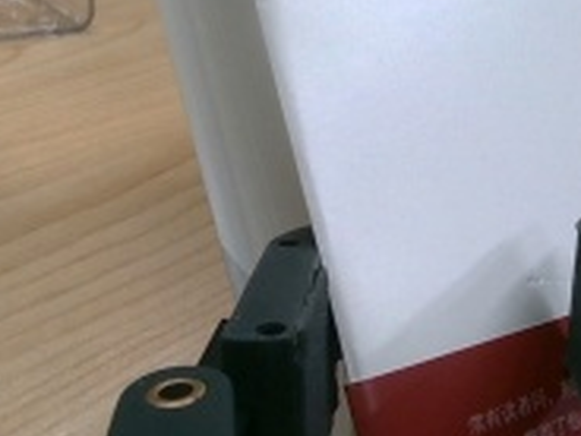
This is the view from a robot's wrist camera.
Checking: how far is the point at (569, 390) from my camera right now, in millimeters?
97 mm.

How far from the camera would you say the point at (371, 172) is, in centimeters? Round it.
9 cm.

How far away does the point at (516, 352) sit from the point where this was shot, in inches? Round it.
4 in.

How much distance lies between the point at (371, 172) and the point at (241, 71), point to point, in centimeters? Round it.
3 cm.

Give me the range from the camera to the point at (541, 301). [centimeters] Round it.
10 cm.

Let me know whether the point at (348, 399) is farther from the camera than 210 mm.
No.

